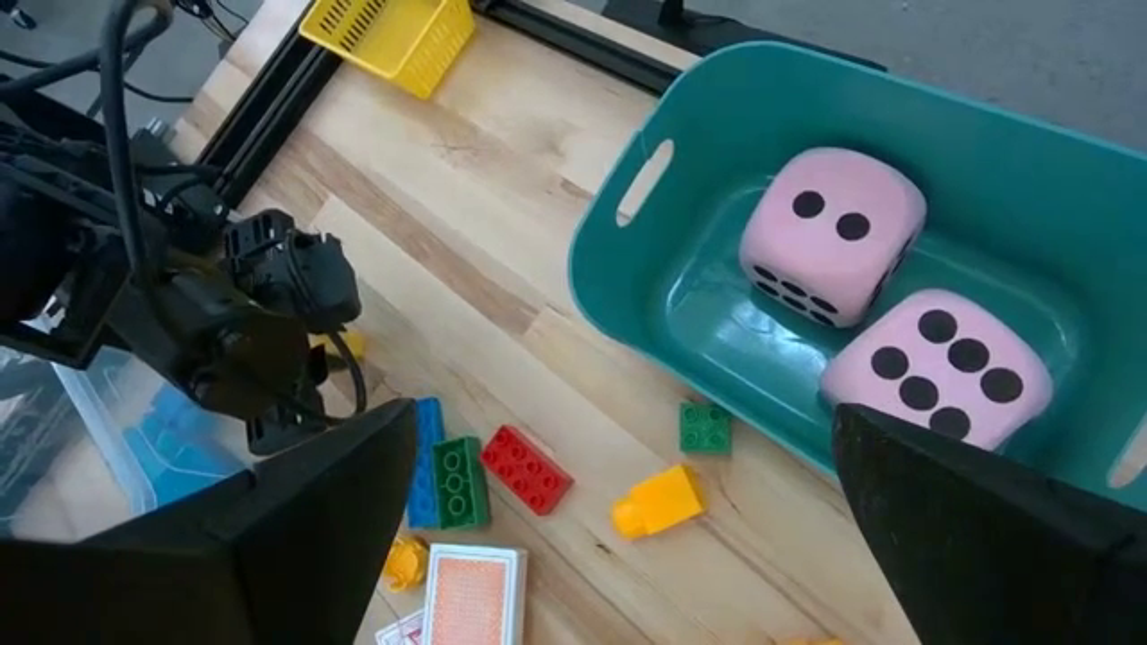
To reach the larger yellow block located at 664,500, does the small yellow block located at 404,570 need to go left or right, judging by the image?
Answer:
right
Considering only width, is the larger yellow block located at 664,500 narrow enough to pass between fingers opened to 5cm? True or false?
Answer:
true
